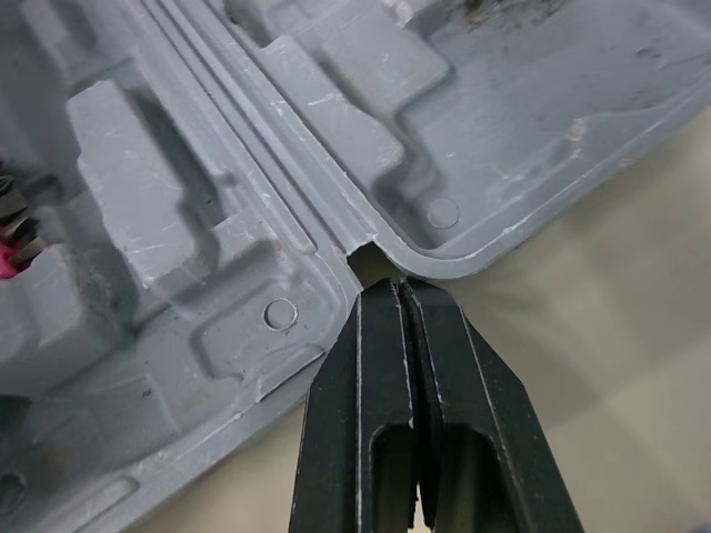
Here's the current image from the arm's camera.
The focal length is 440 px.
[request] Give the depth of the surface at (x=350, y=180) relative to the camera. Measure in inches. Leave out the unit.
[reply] 3.9
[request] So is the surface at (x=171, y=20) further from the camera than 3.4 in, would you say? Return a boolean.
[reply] True
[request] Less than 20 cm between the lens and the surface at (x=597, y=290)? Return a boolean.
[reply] True
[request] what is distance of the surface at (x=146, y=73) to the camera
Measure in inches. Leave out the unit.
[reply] 5.0
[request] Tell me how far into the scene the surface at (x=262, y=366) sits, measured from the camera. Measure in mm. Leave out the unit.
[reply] 96
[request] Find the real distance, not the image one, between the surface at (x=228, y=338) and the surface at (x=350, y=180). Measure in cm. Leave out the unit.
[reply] 4.7
